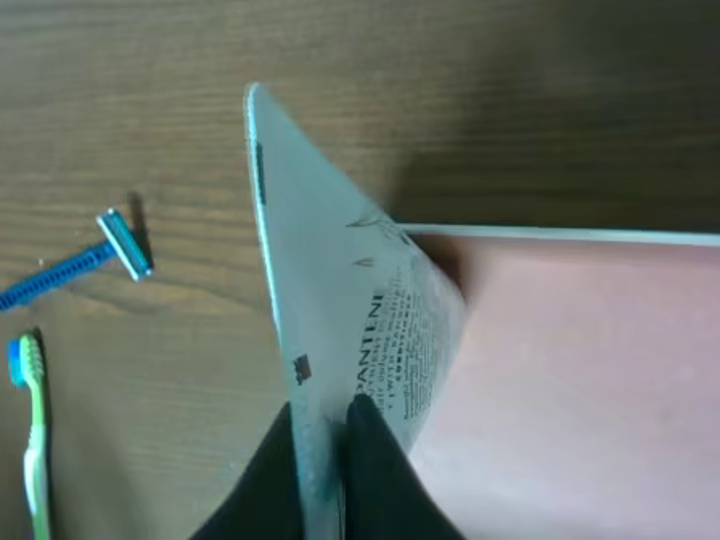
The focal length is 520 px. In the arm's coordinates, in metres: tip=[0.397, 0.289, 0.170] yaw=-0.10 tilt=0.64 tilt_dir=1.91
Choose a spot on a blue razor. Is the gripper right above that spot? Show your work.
Blue razor: at (119, 248)
Where the gripper would land: (436, 366)
Error right in the picture: about -0.178 m
Error up in the picture: about 0.064 m
Picture right, in the arm's axes = (cos(yaw), sin(yaw)) = (cos(-0.10), sin(-0.10)) = (0.995, -0.100)
Picture up, in the arm's axes = (-sin(yaw), cos(yaw)) = (0.100, 0.995)
Move = error right * picture right + error up * picture up = -0.178 * (0.995, -0.100) + 0.064 * (0.100, 0.995) = (-0.171, 0.081) m
New position = tip + move = (0.397, 0.289) + (-0.171, 0.081) = (0.226, 0.370) m
Distance to move = sqrt((-0.171)^2 + 0.081^2) = 0.189 m
Lined up (within 0.02 m)? 0.189 >= 0.02, so no
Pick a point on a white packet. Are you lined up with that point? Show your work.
White packet: at (367, 301)
Where the gripper would land: (436, 366)
Error right in the picture: about 0.002 m
Error up in the picture: about 0.026 m
Picture right, in the arm's axes = (cos(yaw), sin(yaw)) = (cos(-0.10), sin(-0.10)) = (0.995, -0.100)
Picture up, in the arm's axes = (-sin(yaw), cos(yaw)) = (0.100, 0.995)
Move = error right * picture right + error up * picture up = 0.002 * (0.995, -0.100) + 0.026 * (0.100, 0.995) = (0.005, 0.026) m
New position = tip + move = (0.397, 0.289) + (0.005, 0.026) = (0.402, 0.315) m
Distance to move = sqrt(0.005^2 + 0.026^2) = 0.026 m
Lined up (within 0.02 m)? 0.026 >= 0.02, so no
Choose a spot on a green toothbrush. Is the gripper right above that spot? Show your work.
Green toothbrush: at (23, 347)
Where the gripper would land: (436, 366)
Error right in the picture: about -0.252 m
Error up in the picture: about 0.005 m
Picture right, in the arm's axes = (cos(yaw), sin(yaw)) = (cos(-0.10), sin(-0.10)) = (0.995, -0.100)
Picture up, in the arm's axes = (-sin(yaw), cos(yaw)) = (0.100, 0.995)
Move = error right * picture right + error up * picture up = -0.252 * (0.995, -0.100) + 0.005 * (0.100, 0.995) = (-0.250, 0.030) m
New position = tip + move = (0.397, 0.289) + (-0.250, 0.030) = (0.147, 0.319) m
Distance to move = sqrt((-0.250)^2 + 0.030^2) = 0.252 m
Lined up (within 0.02 m)? 0.252 >= 0.02, so no
